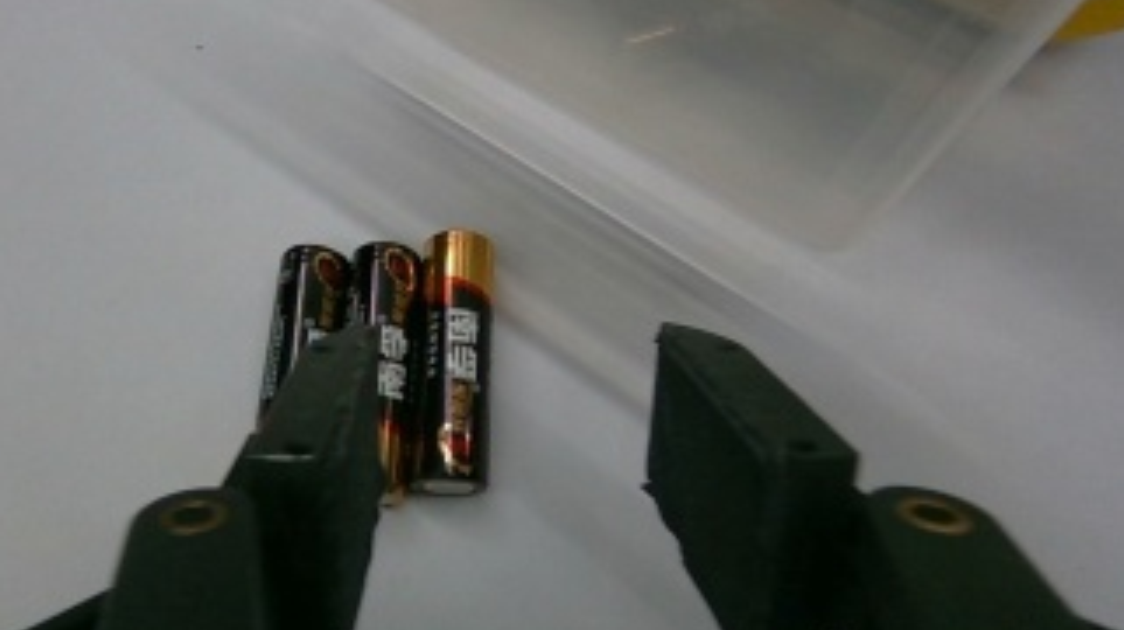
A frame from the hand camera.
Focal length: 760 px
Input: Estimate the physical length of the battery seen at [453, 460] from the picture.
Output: around 5.2 cm
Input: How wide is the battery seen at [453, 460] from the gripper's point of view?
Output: around 1.2 cm
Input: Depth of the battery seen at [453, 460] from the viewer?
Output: around 13.4 cm
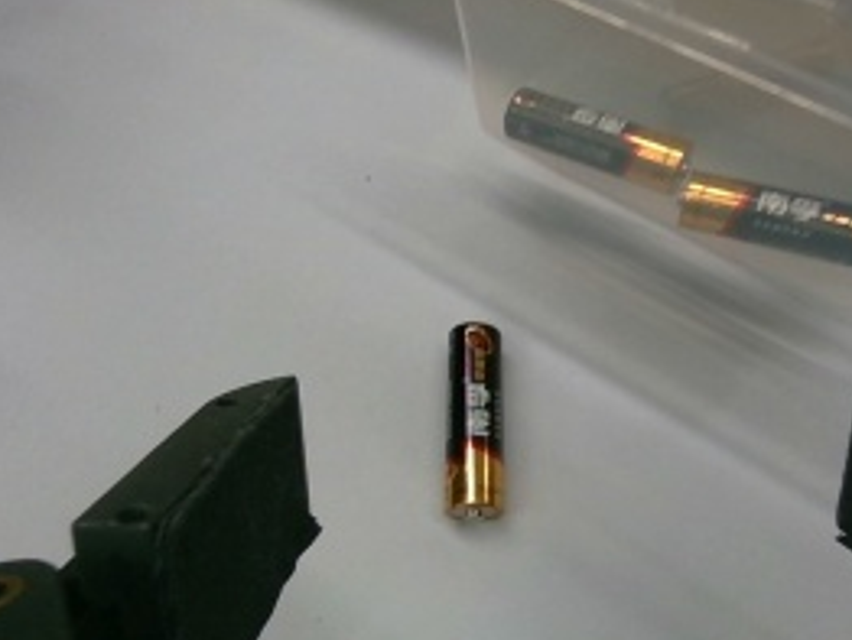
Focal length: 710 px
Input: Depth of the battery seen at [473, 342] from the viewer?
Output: around 18.1 cm
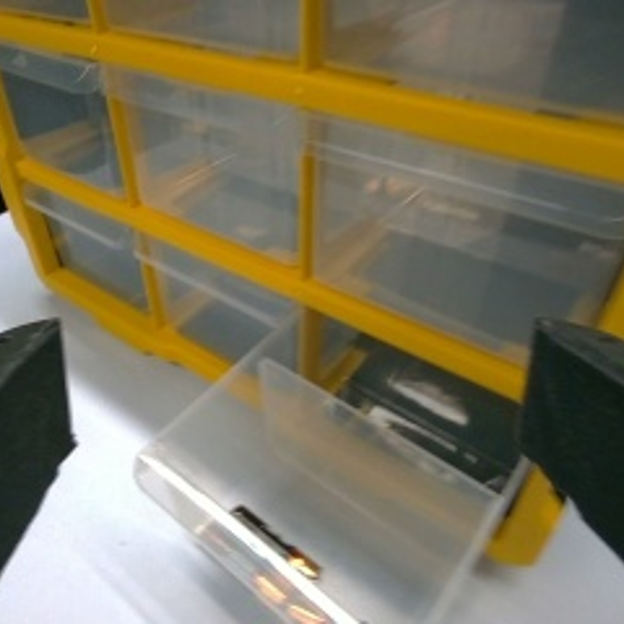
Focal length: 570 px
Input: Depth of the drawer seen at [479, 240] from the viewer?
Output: around 19.8 cm
